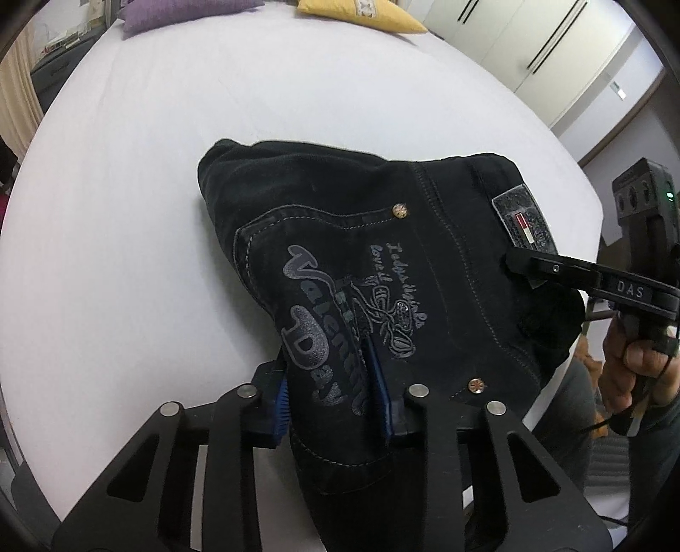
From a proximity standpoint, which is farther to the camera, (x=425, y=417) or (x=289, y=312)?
(x=289, y=312)

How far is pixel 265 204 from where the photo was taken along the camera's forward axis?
11.8 cm

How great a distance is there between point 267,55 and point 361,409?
1.524 feet

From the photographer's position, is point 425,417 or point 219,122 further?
point 219,122

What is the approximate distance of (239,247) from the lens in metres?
0.110

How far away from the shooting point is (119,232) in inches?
5.65

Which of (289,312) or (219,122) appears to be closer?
(289,312)

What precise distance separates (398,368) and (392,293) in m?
0.060

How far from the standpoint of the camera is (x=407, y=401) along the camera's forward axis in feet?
0.243

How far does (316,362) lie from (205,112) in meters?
0.262

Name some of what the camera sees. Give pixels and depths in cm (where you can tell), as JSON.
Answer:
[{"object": "yellow cushion", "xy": [361, 15]}, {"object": "purple cushion", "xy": [186, 13]}, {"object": "pants", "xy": [382, 263]}, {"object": "white bed", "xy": [148, 169], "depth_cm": 16.6}]

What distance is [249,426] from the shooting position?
0.066 metres

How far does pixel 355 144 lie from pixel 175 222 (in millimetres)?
175

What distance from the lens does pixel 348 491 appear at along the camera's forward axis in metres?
0.081

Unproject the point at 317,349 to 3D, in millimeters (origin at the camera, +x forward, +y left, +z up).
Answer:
(93, 7, -26)

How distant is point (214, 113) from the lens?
8.20 inches

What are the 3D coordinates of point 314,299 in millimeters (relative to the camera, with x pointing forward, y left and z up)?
(101, 8, -9)

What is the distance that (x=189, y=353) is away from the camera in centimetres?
13.2
